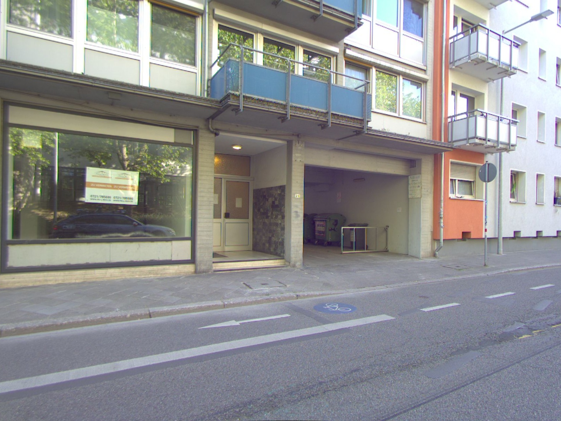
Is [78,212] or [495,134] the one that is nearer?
[495,134]

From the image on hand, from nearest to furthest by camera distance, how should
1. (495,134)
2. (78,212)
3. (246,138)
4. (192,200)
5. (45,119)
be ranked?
(45,119) < (192,200) < (246,138) < (495,134) < (78,212)

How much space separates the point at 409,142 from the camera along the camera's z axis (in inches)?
420

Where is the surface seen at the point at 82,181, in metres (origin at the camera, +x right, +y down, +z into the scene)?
(-4.02, -0.57, 7.13)

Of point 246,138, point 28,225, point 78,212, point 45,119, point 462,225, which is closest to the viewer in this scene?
point 45,119

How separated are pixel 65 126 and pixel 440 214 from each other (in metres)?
11.5

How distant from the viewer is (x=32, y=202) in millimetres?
11023

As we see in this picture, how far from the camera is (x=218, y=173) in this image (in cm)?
1101

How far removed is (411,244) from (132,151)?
31.1ft

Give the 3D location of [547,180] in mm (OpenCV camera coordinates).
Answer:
(12735, -1362, 16086)

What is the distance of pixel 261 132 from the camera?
9.09 meters

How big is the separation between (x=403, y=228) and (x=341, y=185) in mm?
4125

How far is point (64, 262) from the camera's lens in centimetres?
701

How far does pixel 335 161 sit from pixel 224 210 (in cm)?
384

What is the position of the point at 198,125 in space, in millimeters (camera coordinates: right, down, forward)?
(-1923, -1925, 8228)

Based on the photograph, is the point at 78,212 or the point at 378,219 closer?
the point at 378,219

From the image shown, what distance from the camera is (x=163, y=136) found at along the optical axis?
26.0 feet

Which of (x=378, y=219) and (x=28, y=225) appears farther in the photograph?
(x=378, y=219)

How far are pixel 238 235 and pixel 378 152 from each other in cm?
543

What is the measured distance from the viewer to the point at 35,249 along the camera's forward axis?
683 cm

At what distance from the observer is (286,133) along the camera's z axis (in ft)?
30.9

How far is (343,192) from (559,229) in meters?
11.0

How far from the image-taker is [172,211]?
9840mm
